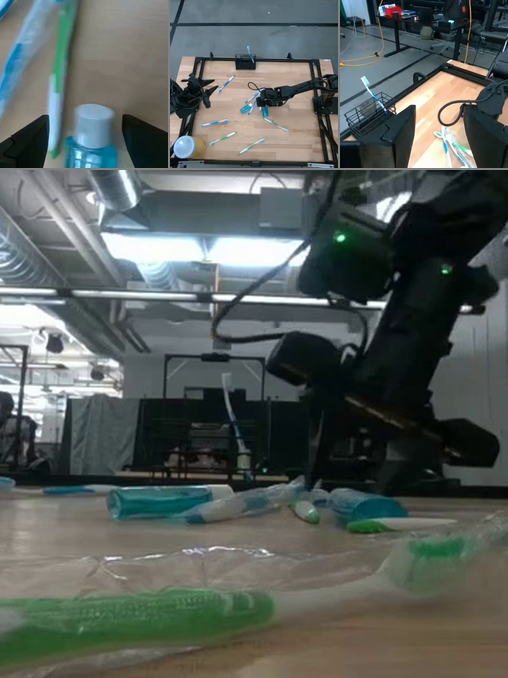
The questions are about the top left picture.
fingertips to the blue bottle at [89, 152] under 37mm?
Yes
